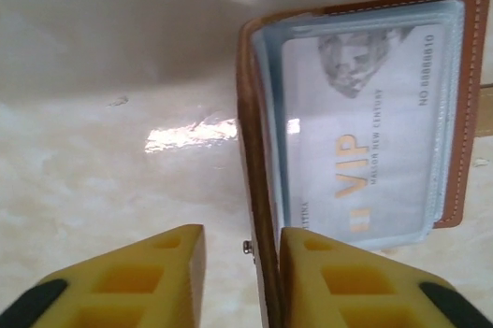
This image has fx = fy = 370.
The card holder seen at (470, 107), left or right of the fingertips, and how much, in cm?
Looks like 9.0 cm to the right.
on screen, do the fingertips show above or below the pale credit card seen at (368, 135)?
The fingertips appear below the pale credit card seen at (368, 135) in the shot.
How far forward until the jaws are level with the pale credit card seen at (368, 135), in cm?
4.6 cm forward.
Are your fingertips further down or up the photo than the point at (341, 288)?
The fingertips are further up in the photo.
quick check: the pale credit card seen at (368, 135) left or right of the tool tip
The answer is right.
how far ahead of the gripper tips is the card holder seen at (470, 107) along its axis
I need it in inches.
It's 2.4 in.
